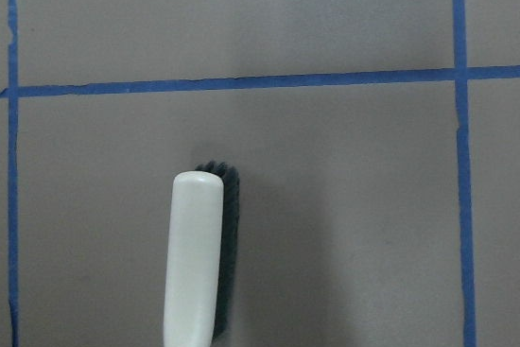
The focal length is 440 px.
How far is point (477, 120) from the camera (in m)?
0.358
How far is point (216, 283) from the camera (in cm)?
33.0
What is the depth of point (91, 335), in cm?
39.2
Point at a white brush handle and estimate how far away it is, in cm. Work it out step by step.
Location: (197, 210)
Edge pixels: (167, 267), (217, 271)
Apparent span = √((217 − 167)² + (271 − 267)²) = 50 px
Actual span ≈ 3.7 cm
Depth = focal length × actual span ÷ apparent span = 440 × 3.7 ÷ 50 = 32.6 cm
